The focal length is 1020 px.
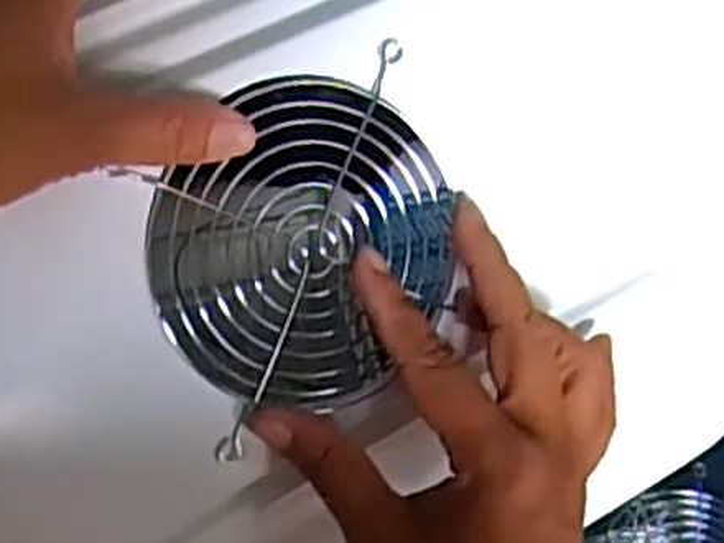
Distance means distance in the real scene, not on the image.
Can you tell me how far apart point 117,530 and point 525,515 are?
0.138m

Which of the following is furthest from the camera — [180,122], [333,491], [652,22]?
[652,22]

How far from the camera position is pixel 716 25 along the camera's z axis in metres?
0.454

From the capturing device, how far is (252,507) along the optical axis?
1.209 ft

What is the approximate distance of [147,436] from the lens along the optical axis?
34.8 cm

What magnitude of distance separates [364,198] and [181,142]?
0.072 m

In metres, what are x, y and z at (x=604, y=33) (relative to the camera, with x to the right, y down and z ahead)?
(0.110, -0.108, 0.468)

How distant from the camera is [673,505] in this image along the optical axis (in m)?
0.606

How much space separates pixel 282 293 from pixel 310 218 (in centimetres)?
2.8

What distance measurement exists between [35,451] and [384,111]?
0.164m

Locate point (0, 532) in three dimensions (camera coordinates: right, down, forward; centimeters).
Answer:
(-11.9, 8.6, 33.2)

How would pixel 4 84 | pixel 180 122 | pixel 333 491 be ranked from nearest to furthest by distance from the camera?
pixel 4 84 < pixel 180 122 < pixel 333 491

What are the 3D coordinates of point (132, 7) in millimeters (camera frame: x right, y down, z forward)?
(-79, -91, 350)

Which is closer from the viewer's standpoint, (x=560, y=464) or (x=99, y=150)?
(x=99, y=150)

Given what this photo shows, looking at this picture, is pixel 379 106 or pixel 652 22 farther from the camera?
pixel 652 22

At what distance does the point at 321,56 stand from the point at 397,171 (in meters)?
0.048

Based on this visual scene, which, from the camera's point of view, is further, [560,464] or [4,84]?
[560,464]

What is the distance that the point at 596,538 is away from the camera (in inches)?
23.99

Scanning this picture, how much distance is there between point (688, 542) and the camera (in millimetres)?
607

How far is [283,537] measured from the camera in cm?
38.6

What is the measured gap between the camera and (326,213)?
351 mm

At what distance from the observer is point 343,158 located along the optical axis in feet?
1.150
